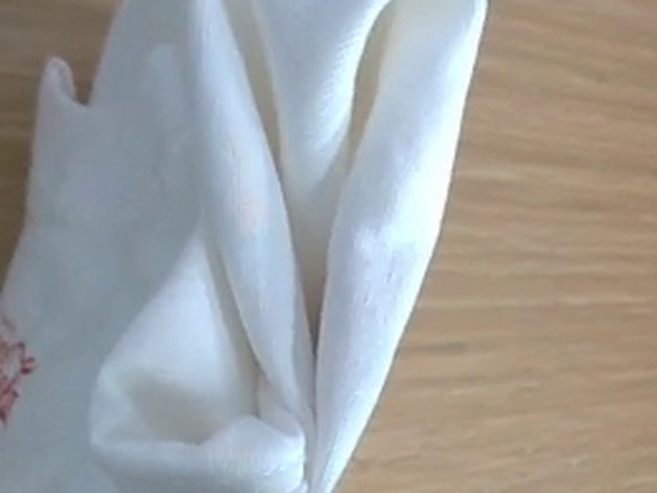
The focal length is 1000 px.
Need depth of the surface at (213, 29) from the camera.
146 millimeters
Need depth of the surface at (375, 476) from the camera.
461 millimeters
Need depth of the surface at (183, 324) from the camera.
132 millimeters
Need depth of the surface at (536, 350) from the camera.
531 millimeters
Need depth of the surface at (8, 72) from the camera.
354 millimeters
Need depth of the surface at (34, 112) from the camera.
359 millimeters
